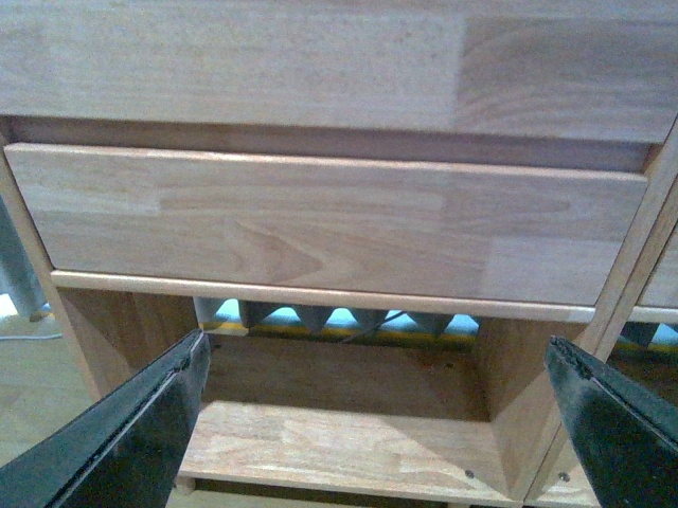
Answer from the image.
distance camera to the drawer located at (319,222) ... 38cm.
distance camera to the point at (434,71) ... 30cm.
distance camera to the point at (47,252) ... 42cm.
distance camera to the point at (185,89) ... 32cm.
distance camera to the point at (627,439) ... 8cm.
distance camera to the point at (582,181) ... 34cm.
